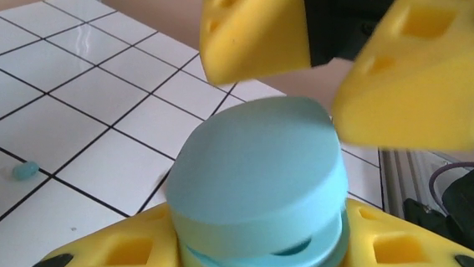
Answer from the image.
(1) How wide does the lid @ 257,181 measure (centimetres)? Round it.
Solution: The lid @ 257,181: about 4 cm.
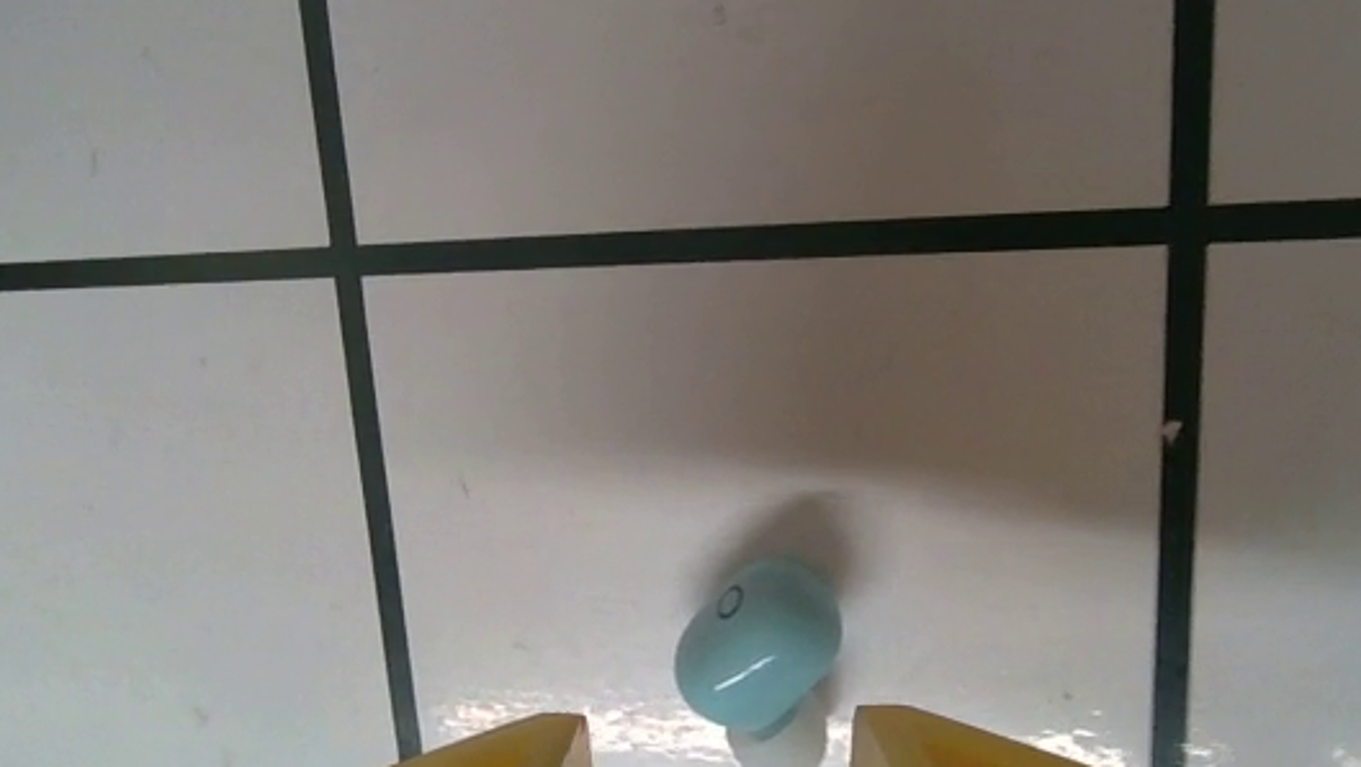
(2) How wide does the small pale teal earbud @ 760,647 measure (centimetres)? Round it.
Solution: The small pale teal earbud @ 760,647: about 2 cm.
